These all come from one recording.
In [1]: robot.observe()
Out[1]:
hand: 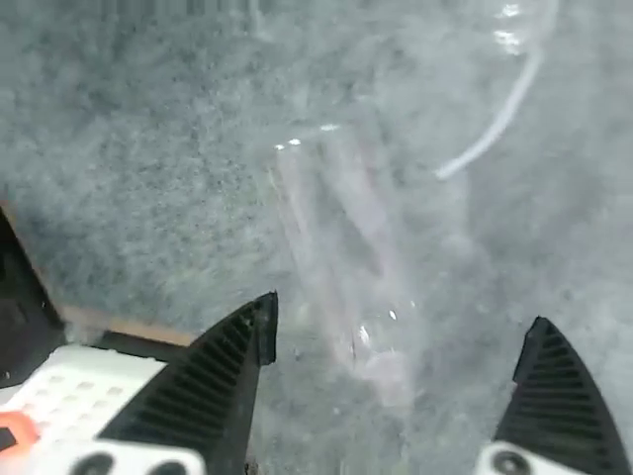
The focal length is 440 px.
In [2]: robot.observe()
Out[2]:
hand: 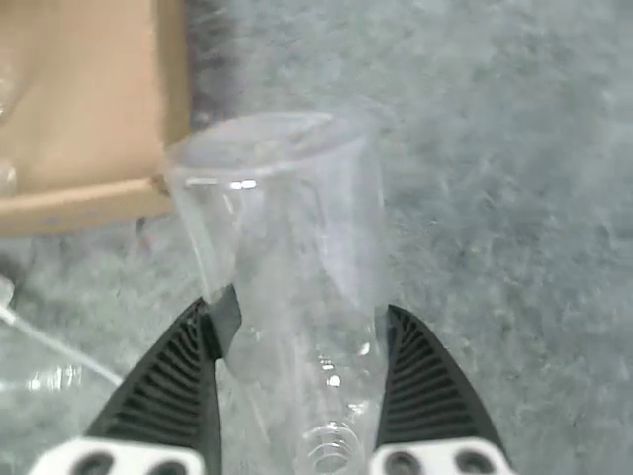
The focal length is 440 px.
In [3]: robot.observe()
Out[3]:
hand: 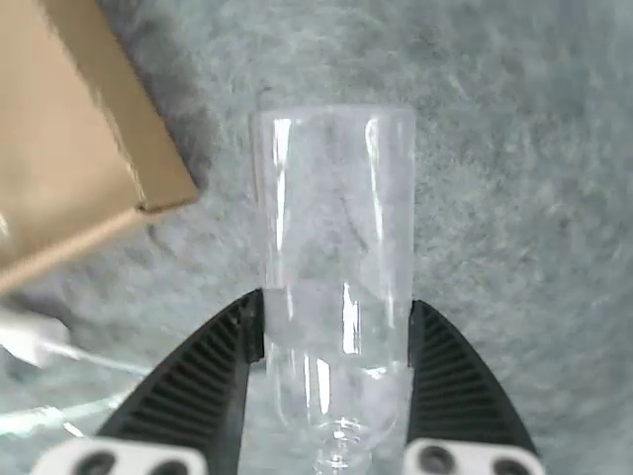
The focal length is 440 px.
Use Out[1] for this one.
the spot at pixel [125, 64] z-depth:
16 cm
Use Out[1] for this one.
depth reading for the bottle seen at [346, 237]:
18 cm
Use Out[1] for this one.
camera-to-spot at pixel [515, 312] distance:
19 cm
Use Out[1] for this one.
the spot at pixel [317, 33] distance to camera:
16 cm
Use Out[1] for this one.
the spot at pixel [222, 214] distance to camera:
17 cm
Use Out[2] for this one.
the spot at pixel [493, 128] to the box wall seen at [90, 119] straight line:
23 cm
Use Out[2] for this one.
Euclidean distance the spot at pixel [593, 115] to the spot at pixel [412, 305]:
14 cm
